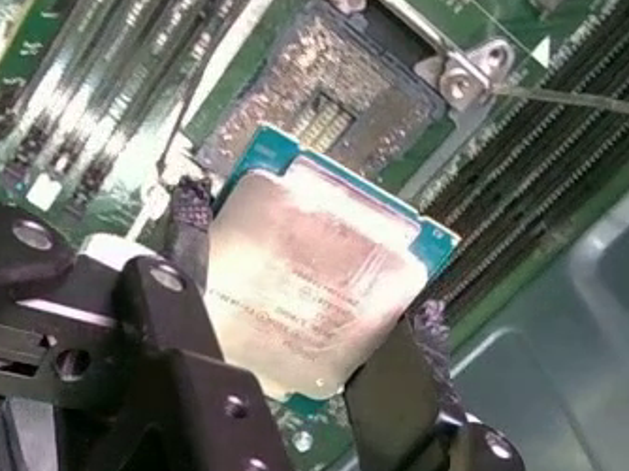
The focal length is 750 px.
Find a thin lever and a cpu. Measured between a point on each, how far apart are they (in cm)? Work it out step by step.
Thin lever: at (597, 100), depth ≈ 21.6 cm
Cpu: at (315, 283), depth ≈ 14.5 cm
Offset across the image ≈ 10.8 cm
Depth offset = 21.6 - 14.5 = 7.1 cm
Total distance = √(offset across the image² + depth offset²) = √(10.8² + 7.1²) = 12.9 cm
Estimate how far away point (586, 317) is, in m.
0.225
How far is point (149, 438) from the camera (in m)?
0.089
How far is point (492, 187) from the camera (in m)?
0.232
